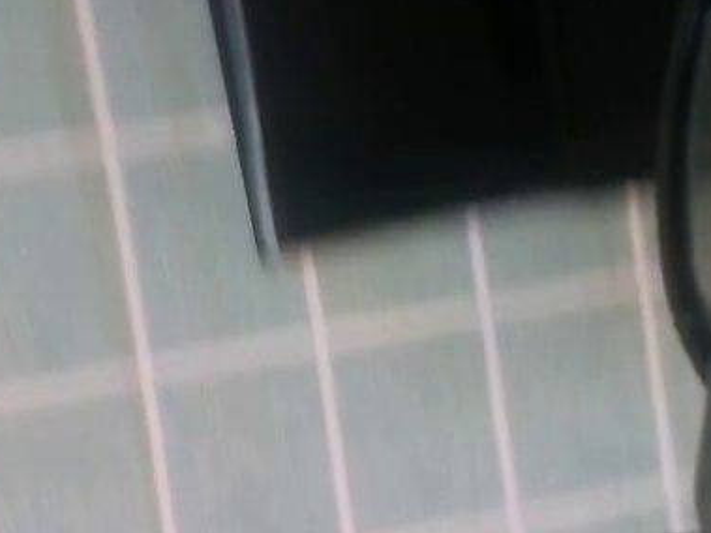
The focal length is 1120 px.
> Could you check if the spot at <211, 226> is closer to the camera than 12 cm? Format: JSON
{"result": false}
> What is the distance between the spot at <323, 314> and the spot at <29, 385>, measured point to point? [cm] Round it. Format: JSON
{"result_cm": 7}
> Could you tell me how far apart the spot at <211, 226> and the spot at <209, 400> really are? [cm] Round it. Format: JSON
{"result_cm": 4}
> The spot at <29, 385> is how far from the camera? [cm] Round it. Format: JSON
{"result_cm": 25}
